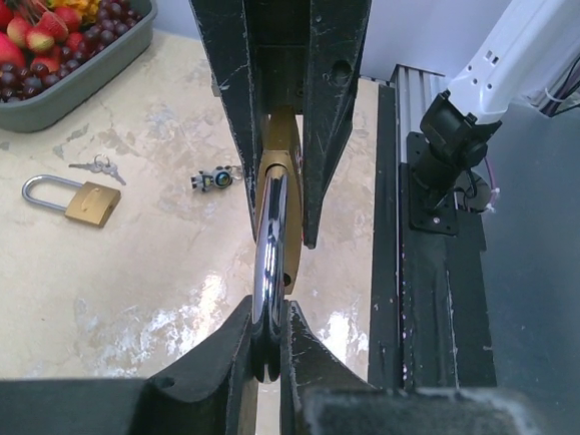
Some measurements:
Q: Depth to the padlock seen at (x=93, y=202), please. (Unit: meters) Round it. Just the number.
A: 0.48
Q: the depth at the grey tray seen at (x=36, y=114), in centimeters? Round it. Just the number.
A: 52
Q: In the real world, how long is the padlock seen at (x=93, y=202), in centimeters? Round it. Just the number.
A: 12
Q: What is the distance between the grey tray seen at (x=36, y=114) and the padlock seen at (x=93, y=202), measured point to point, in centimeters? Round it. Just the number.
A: 16
